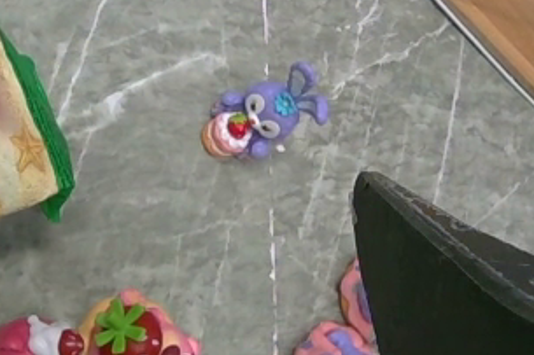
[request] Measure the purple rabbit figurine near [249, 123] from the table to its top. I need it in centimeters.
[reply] 7.8
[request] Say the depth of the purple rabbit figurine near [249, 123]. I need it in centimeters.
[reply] 41.4
